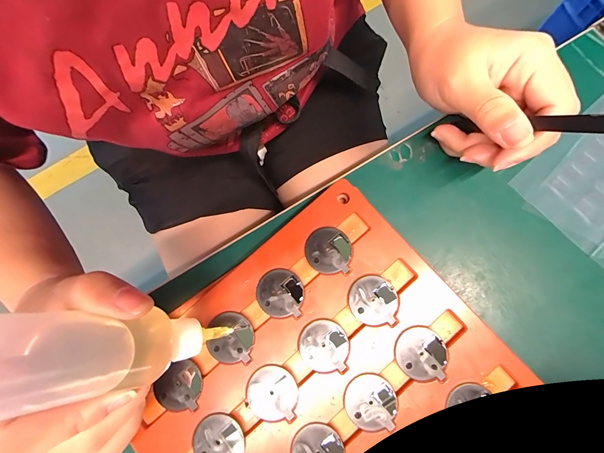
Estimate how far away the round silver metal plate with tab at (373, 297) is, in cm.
17.8
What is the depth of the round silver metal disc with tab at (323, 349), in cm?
17.4
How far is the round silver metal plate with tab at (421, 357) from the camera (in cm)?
17.2
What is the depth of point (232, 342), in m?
0.176
